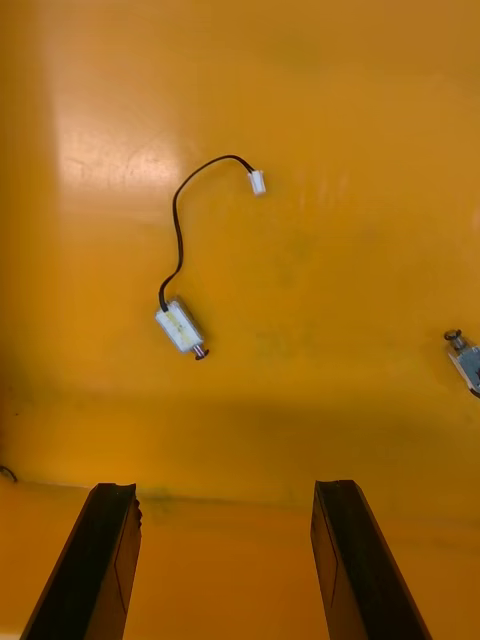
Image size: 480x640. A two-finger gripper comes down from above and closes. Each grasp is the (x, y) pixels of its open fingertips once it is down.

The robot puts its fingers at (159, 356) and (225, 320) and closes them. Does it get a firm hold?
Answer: Yes

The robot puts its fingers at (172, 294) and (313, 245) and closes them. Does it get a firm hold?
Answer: No

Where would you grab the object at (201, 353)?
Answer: [[144, 338], [216, 301]]

